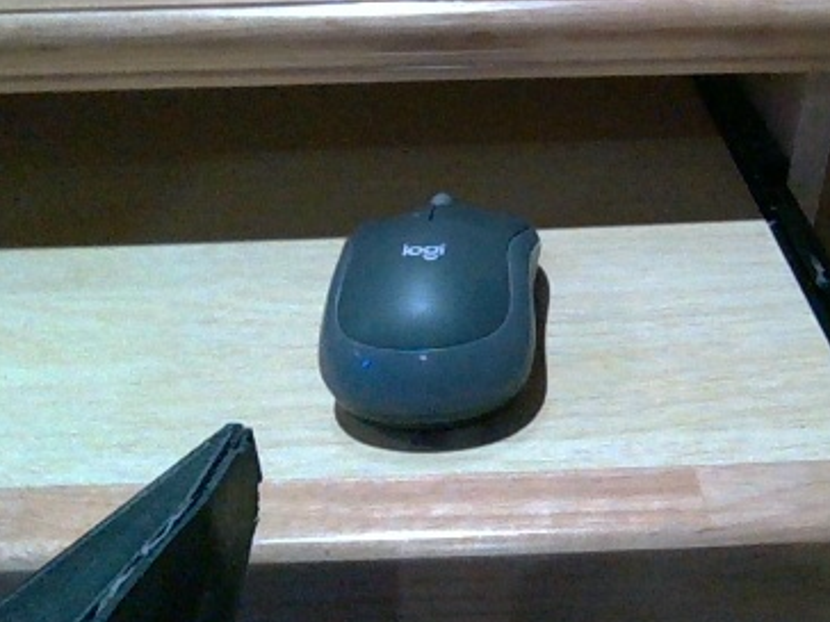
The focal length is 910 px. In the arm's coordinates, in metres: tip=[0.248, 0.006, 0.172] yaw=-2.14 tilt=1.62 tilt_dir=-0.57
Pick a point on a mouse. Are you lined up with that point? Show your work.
Mouse: at (434, 317)
Going straight down, the gripper lands: below the picture
Gap right in the picture ≈ -0.037 m
Gap up in the picture ≈ 0.115 m
Picture right, in the arm's axes = (cos(yaw), sin(yaw)) = (cos(-2.14), sin(-2.14)) = (-0.539, -0.842)
Picture up, in the arm's axes = (-sin(yaw), cos(yaw)) = (0.842, -0.539)
Move = gap right * picture right + gap up * picture up = -0.037 * (-0.539, -0.842) + 0.115 * (0.842, -0.539) = (0.117, -0.031) m
New position = tip + move = (0.248, 0.006) + (0.117, -0.031) = (0.365, -0.025) m
Distance to move = sqrt(0.117^2 + (-0.031)^2) = 0.121 m
Lined up (within 0.02 m)? 0.121 >= 0.02, so no
